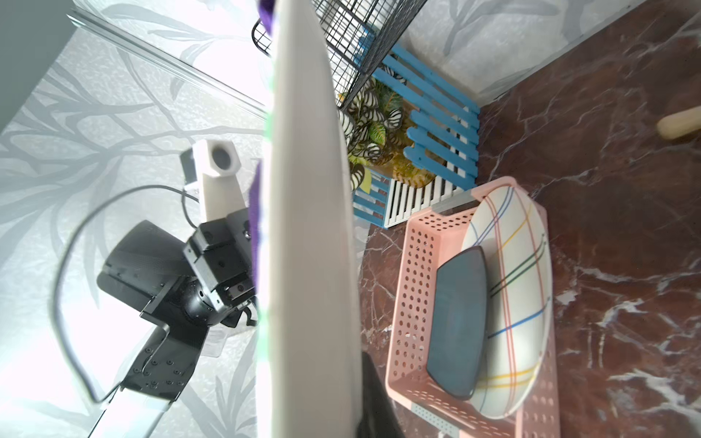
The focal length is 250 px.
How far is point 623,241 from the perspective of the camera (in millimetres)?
265

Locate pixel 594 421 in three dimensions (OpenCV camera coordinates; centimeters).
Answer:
(24.7, 18.4, 24.1)

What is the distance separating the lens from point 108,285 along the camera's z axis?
235 millimetres

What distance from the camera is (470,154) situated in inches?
18.96

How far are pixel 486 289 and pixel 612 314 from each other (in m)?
0.115

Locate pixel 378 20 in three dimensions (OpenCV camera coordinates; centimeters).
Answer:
(6.3, -32.8, 43.2)

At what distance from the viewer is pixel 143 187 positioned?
64.9 centimetres

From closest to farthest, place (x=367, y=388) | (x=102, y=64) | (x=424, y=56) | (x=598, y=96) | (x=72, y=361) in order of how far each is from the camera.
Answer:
1. (x=367, y=388)
2. (x=598, y=96)
3. (x=424, y=56)
4. (x=72, y=361)
5. (x=102, y=64)

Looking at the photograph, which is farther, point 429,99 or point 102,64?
point 102,64

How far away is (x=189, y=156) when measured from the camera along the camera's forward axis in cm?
23.2

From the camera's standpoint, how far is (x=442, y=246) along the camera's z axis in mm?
487

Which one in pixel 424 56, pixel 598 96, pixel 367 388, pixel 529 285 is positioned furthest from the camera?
pixel 424 56

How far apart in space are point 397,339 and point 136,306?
0.365 metres

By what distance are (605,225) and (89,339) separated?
38.51 inches

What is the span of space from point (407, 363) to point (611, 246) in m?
0.310

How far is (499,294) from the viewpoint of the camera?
0.957 feet

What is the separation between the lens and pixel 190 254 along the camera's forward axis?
0.663 feet

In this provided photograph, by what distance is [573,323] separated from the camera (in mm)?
279

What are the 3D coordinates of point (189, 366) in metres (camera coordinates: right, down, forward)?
(-0.158, 0.141, 0.254)

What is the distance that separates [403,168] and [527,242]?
1.102ft

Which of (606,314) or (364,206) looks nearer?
(606,314)

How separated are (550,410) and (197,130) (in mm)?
908

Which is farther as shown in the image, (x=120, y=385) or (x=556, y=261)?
(x=556, y=261)
